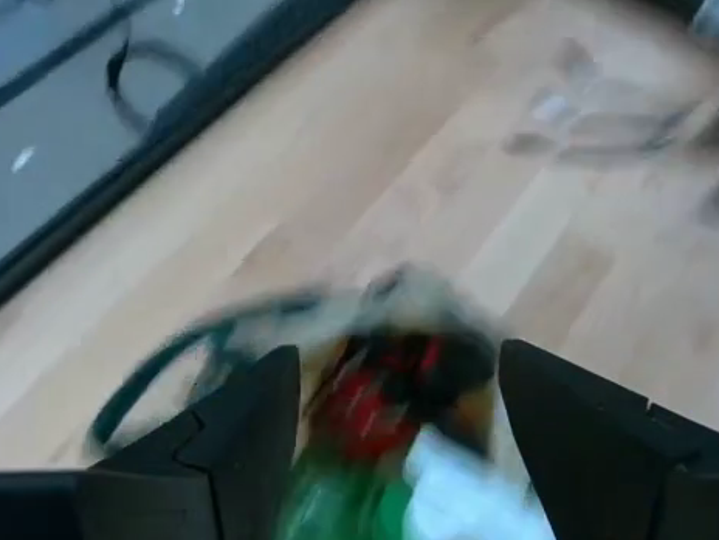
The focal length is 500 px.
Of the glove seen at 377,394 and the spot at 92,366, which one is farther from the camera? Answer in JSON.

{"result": "spot at 92,366"}

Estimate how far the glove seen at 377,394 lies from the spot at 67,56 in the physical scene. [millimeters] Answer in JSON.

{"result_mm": 1768}

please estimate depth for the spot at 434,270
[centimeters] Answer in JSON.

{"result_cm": 41.0}

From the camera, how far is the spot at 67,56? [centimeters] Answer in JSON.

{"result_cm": 156.5}

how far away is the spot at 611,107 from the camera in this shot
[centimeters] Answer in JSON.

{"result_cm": 49.4}

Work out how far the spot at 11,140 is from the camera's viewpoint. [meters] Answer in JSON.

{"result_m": 1.424}

